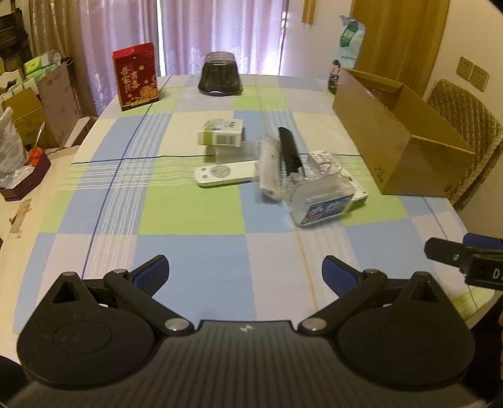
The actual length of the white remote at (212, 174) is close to 10 cm.
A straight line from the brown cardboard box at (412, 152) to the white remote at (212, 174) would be 33 cm long.
